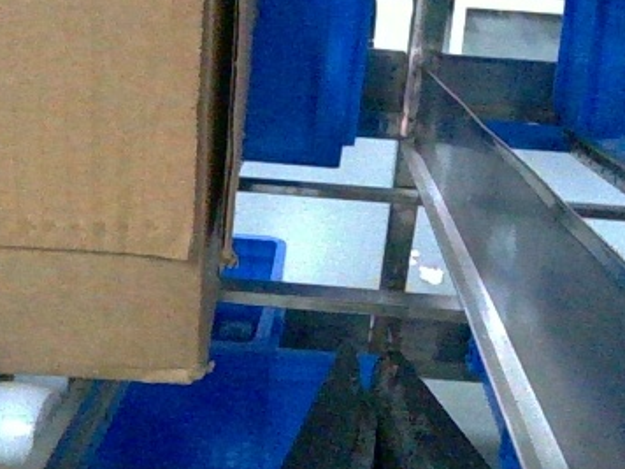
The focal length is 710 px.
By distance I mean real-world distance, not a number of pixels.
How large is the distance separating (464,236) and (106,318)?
14.55 inches

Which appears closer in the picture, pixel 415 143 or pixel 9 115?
pixel 9 115

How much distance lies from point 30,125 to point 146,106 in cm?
3.7

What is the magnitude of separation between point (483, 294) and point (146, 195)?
0.975ft

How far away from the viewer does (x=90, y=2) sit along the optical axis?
20.4 centimetres

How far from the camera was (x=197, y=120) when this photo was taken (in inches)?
8.59

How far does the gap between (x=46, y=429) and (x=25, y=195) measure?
0.085 m

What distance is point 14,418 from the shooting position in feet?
0.796

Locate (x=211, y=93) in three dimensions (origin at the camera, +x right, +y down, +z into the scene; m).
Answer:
(-0.032, -0.045, 0.219)

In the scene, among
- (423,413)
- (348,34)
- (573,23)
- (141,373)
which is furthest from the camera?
(573,23)

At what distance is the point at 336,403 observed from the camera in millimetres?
83

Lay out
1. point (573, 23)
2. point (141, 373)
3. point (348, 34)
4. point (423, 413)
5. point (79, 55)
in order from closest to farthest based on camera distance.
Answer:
point (423, 413) < point (79, 55) < point (141, 373) < point (348, 34) < point (573, 23)

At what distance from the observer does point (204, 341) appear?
10.35 inches

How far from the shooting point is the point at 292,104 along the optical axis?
579mm

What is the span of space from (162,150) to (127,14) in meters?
0.042

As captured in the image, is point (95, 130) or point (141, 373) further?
point (141, 373)

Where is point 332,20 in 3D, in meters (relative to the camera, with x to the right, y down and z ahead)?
(0.015, -0.170, 0.549)

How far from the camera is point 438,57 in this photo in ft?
2.845

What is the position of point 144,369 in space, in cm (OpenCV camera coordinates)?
(-6.1, 4.9, 25.6)

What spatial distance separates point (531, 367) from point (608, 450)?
0.314ft

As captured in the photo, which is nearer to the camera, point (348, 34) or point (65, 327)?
point (65, 327)

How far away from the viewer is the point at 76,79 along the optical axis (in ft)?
0.693

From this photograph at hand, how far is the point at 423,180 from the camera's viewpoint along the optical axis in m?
0.751
